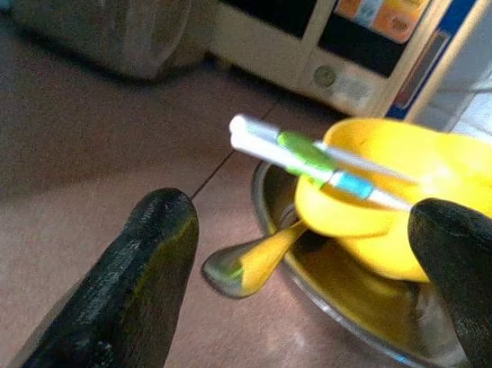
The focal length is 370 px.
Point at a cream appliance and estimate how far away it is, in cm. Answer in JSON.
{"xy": [369, 50], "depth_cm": 30.7}
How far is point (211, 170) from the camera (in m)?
0.21
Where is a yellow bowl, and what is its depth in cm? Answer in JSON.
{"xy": [459, 169], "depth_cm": 21.1}
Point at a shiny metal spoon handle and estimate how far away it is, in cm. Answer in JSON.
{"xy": [237, 270], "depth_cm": 11.8}
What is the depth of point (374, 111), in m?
0.34
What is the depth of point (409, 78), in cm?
31.7
